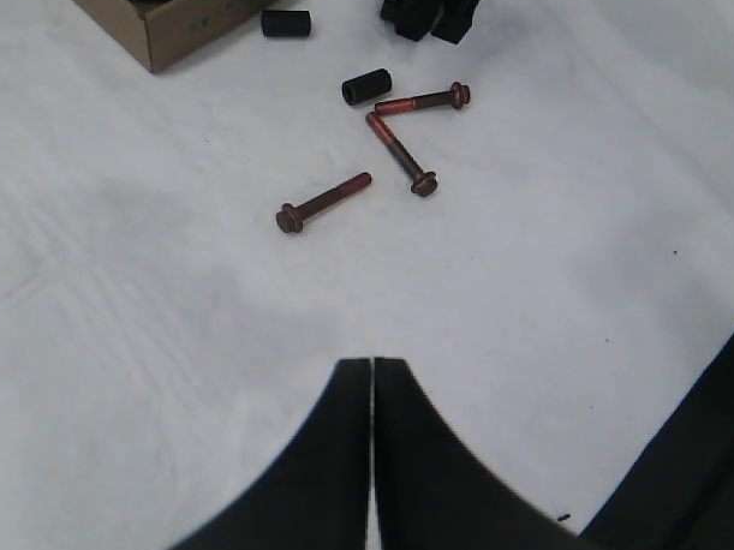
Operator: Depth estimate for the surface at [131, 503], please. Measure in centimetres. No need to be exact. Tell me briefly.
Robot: The camera is separated from the surface at [131, 503] by 30 centimetres.
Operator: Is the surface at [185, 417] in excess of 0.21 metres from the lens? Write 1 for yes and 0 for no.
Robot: 1
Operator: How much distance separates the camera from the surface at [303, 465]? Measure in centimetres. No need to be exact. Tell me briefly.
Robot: In this image, the depth of the surface at [303, 465] is roughly 8 centimetres.
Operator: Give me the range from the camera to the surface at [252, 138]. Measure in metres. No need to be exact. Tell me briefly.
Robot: Looking through the camera, the surface at [252, 138] is about 0.39 metres away.
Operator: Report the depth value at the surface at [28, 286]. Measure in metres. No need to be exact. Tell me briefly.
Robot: The surface at [28, 286] sits 0.33 metres from the camera.
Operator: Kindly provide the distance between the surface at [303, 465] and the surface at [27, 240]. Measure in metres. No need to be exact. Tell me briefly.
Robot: Going straight from the surface at [303, 465] to the surface at [27, 240] covers 0.32 metres.
